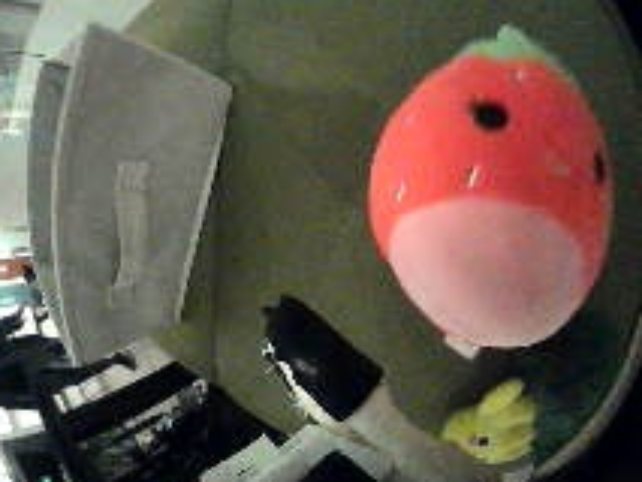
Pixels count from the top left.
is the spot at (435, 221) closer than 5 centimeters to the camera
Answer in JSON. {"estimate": false}
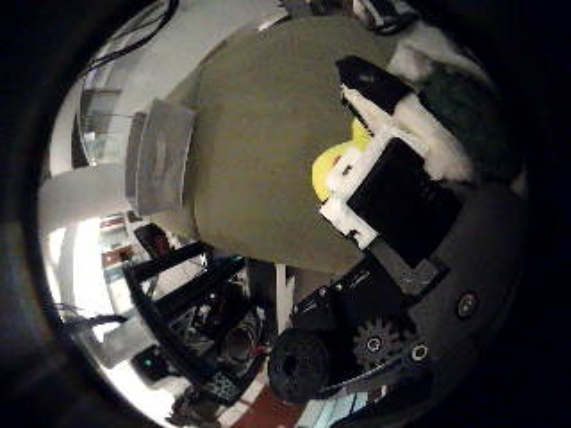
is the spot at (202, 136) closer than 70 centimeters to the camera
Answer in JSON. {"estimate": true}
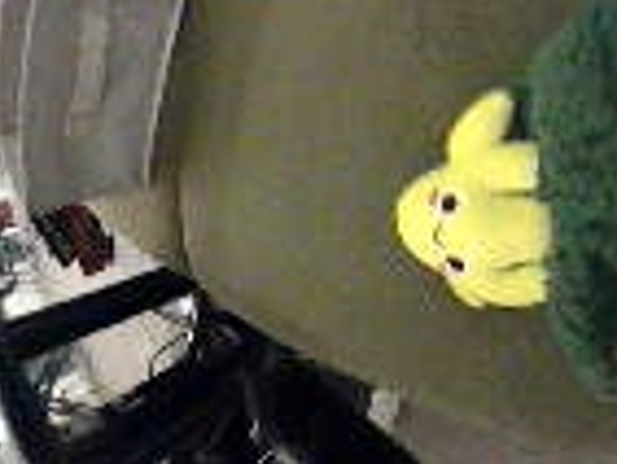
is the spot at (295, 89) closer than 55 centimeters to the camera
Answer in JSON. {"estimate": true}
